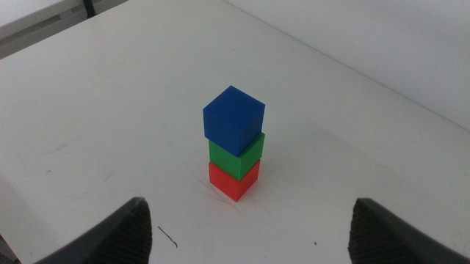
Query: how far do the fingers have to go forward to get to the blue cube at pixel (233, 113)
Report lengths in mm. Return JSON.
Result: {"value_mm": 245}
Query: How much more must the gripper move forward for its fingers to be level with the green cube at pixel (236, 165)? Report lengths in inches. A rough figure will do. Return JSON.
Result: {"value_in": 10}
